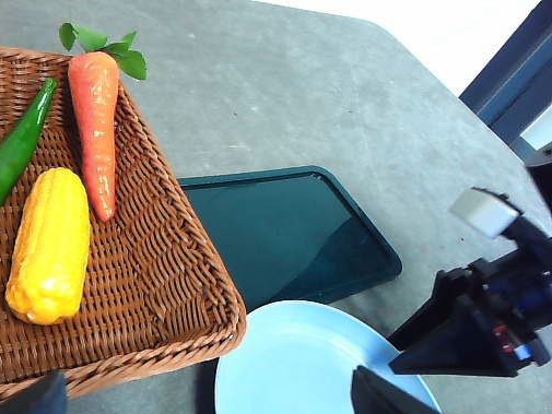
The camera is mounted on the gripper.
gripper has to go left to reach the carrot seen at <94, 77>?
yes
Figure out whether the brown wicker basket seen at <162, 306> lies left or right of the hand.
To center on the brown wicker basket, the arm must translate left.
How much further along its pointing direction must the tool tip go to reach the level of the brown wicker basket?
To be level with the brown wicker basket, the gripper must still advance 0.221 meters.
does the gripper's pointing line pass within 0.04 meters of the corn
no
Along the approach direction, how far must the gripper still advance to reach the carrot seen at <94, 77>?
The fingertips would draw even with the carrot seen at <94, 77> after a forward move of 0.318 meters.
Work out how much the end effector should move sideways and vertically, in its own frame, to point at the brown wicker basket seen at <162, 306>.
To center the brown wicker basket seen at <162, 306> on the tool axis, the gripper moves 0.036 meters left and 0.084 meters down.
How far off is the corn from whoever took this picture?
The corn appears at a camera distance of 0.301 meters.
